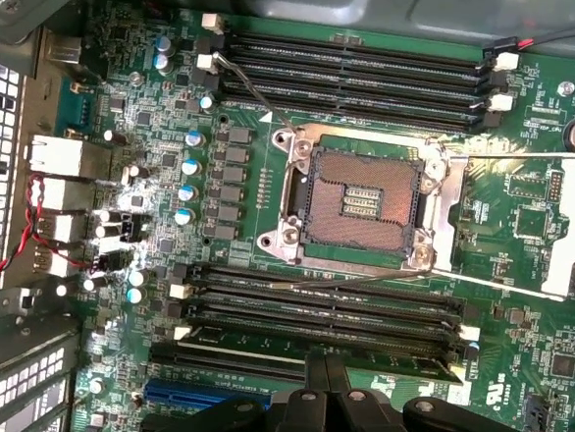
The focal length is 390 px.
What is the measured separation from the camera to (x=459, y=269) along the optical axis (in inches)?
8.08

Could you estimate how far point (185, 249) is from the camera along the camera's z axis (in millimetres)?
212

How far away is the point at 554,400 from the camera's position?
202 millimetres

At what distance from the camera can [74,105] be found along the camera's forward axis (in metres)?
0.208

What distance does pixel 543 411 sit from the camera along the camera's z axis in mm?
201

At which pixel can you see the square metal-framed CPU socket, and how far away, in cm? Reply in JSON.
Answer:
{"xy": [360, 199], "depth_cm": 20.6}

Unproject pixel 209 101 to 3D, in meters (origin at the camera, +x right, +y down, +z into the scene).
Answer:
(-0.041, -0.059, 0.203)

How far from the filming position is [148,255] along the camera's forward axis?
0.213 meters

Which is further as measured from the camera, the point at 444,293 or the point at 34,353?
the point at 444,293

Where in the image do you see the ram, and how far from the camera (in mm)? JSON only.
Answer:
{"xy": [277, 347], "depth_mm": 190}

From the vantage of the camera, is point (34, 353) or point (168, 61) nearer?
point (34, 353)

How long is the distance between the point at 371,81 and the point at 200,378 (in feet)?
0.612

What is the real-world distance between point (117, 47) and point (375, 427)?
0.724ft

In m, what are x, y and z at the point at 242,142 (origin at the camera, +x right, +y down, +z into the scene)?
(-0.023, -0.038, 0.204)

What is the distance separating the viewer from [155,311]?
0.699 ft

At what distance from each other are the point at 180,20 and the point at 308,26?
2.76 inches

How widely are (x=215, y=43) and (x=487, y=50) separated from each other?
139 mm

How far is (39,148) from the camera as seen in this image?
7.24 inches
